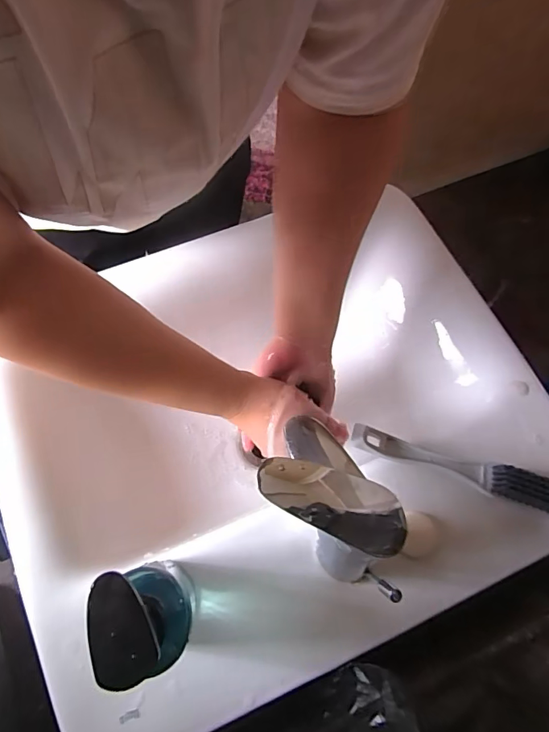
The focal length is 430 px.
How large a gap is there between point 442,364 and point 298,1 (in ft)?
1.31

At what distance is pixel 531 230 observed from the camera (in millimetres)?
686

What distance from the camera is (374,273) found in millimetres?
561

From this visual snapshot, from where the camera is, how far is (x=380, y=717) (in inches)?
12.67

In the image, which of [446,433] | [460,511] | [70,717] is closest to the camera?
[70,717]

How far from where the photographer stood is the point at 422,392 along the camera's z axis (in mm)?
532

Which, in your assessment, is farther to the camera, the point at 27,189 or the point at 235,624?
the point at 235,624

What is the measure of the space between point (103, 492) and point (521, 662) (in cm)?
38.7

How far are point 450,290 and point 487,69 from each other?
1.545ft

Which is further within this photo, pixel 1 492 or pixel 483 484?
pixel 483 484

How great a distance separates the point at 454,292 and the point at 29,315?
1.495 feet

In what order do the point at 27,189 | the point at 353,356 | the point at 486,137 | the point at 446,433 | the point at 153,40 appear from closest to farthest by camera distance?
the point at 153,40
the point at 27,189
the point at 446,433
the point at 353,356
the point at 486,137

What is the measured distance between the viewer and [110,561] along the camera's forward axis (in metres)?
0.40

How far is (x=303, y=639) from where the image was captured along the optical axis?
1.243 ft

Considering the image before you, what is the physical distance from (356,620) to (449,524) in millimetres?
123

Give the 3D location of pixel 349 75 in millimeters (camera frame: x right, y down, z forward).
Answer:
(45, -185, 281)

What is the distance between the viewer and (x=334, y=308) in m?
0.44

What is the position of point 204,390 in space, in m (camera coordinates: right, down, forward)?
(-0.062, 0.021, 0.366)

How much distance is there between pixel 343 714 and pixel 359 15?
1.585 ft

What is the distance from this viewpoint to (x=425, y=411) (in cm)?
52.7

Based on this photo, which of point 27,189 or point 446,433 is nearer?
point 27,189

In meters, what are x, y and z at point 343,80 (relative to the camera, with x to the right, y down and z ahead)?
(0.042, -0.185, 0.285)

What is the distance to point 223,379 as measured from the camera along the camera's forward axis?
0.39 meters
